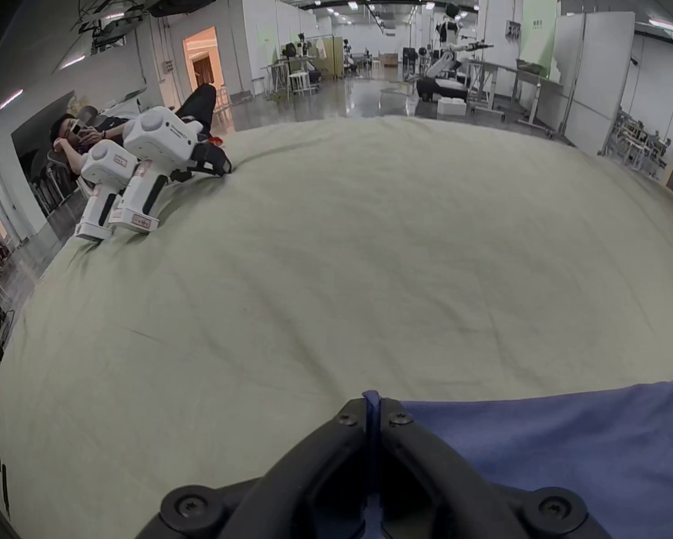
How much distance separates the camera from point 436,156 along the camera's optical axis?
17.38 inches

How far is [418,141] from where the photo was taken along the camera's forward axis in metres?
0.500

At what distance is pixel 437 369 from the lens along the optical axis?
176 mm

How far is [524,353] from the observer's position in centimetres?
16.9

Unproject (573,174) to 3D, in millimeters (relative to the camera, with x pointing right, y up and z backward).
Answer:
(538, 243, -397)

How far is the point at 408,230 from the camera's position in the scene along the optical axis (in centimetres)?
29.5

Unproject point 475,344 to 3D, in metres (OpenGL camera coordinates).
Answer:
(0.114, -0.062, -0.185)

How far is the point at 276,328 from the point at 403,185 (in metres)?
0.279

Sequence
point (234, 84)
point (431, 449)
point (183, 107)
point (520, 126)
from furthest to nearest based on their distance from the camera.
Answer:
point (234, 84), point (520, 126), point (183, 107), point (431, 449)

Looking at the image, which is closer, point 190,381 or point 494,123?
point 190,381

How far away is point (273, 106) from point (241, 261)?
467.7 cm

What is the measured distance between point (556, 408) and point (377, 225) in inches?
10.47

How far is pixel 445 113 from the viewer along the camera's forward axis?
2.429 m

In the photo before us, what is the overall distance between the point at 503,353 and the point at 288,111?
4.181 meters

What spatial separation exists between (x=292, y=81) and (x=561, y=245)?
17.717ft

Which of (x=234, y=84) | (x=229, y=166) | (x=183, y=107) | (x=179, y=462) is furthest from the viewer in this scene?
(x=234, y=84)

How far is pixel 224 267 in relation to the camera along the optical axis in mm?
292

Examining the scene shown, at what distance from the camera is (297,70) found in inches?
172.66

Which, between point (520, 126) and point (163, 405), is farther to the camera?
point (520, 126)

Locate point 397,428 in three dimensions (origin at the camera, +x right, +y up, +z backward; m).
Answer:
(0.020, -0.055, -0.075)

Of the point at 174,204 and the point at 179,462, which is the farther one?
the point at 174,204

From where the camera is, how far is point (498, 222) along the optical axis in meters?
0.290

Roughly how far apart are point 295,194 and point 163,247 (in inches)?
8.88
